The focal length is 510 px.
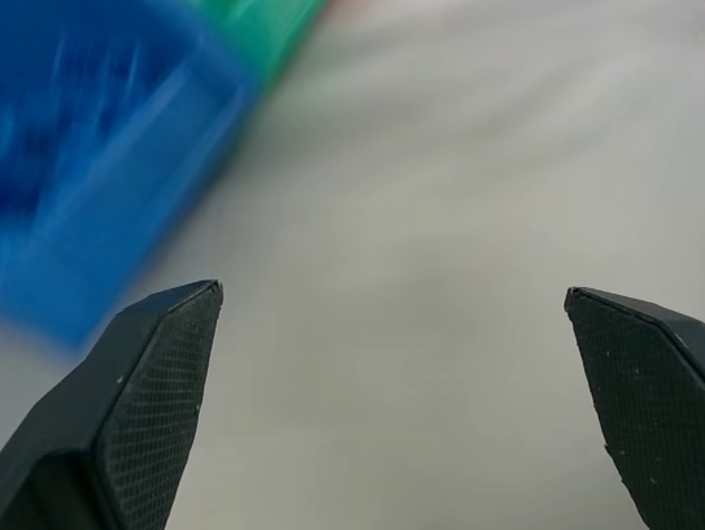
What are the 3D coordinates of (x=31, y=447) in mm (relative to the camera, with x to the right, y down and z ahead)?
(-35, 20, 56)

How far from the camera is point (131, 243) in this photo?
0.153 metres

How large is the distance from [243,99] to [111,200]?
68mm

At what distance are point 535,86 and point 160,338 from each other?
0.724ft

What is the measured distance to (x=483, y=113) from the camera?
0.747ft

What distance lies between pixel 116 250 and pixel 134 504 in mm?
102

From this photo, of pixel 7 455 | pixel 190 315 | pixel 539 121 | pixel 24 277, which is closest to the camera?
pixel 7 455

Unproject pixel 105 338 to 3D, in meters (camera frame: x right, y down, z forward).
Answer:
(-0.034, 0.010, 0.070)

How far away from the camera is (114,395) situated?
2.40 inches

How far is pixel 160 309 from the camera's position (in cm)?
7.8

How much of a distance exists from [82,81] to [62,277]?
0.114 m

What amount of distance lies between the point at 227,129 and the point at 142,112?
32mm

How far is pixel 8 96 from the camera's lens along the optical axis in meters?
0.226

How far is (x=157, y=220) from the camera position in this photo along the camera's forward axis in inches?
6.33

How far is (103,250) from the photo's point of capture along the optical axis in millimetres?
147

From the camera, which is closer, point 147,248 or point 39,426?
point 39,426

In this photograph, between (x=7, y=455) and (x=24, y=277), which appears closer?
(x=7, y=455)

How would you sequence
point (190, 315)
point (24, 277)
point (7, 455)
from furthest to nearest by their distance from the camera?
point (24, 277) > point (190, 315) > point (7, 455)

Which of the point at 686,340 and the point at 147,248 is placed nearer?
the point at 686,340

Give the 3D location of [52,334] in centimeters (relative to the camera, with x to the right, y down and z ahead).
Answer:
(-8.0, 1.8, 13.5)

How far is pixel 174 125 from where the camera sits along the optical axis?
17.1cm

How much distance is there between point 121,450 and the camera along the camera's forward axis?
61 millimetres
